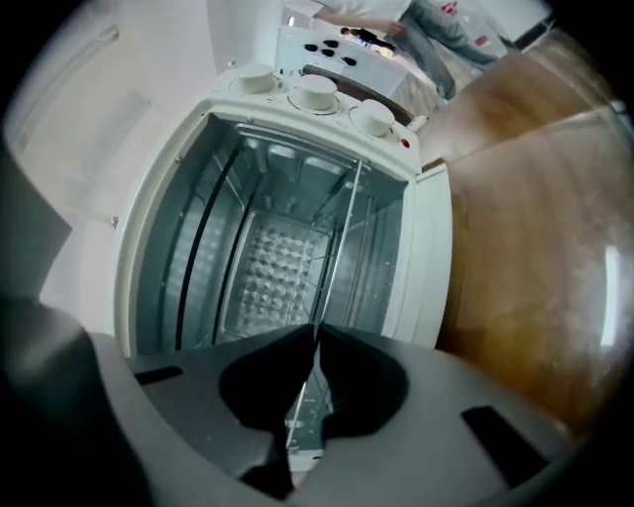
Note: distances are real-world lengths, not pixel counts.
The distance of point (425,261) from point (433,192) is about 0.06 m.
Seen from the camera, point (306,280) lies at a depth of 0.34 m.
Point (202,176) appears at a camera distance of 0.12 m.
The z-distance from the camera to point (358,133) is 0.11 m.
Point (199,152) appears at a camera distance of 0.11 m.
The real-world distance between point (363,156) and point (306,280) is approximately 0.28 m.
